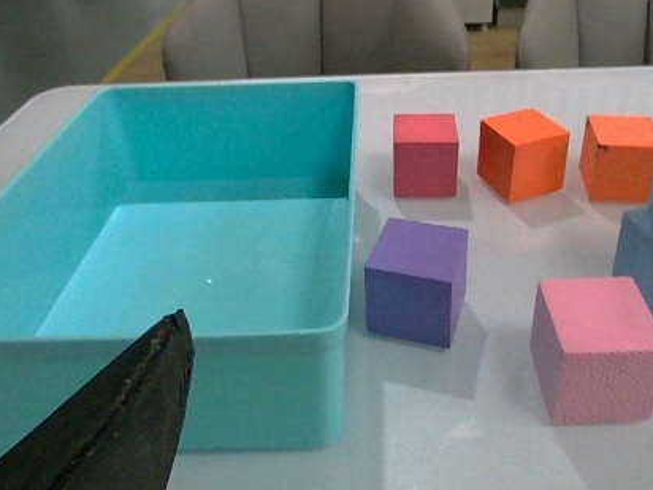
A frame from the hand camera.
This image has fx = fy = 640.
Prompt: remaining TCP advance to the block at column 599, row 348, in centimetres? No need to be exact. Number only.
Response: 17

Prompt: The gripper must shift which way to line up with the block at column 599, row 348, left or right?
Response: right

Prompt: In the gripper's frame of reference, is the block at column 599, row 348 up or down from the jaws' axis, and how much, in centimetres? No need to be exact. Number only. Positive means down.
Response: 19

